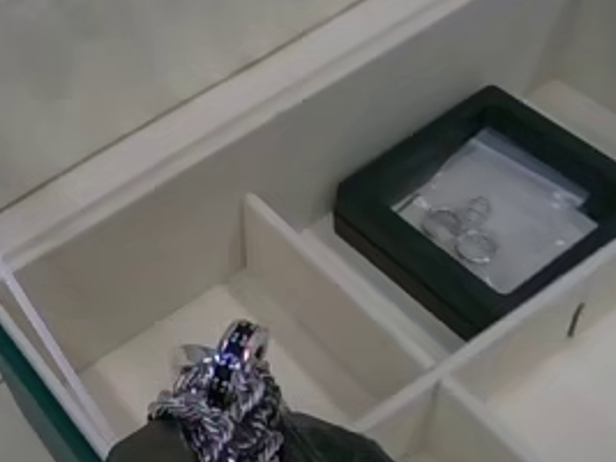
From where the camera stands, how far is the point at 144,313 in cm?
27.0

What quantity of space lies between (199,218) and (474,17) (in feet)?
0.34

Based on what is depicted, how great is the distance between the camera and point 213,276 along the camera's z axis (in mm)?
283

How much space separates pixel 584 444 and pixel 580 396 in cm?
1.6

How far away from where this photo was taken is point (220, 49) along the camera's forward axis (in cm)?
26.7

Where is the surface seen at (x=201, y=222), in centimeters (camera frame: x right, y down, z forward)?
(-3.1, -0.2, 26.4)

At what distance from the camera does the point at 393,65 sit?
11.02 inches

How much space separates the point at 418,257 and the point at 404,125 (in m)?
0.05

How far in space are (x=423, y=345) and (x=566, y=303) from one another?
0.04 meters

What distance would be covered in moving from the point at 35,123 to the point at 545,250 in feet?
0.51

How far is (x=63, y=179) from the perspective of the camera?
0.820 feet

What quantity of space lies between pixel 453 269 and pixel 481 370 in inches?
1.53

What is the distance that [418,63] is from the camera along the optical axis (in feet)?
0.94

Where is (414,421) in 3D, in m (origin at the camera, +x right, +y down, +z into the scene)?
(0.026, 0.048, 0.231)

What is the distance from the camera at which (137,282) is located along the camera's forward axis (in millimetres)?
260

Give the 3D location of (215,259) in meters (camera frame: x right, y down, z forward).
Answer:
(-0.029, 0.009, 0.279)

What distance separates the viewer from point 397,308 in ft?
0.93

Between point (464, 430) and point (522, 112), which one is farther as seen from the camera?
point (522, 112)

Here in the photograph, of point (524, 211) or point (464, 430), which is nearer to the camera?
point (464, 430)

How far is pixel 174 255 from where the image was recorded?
0.26 m
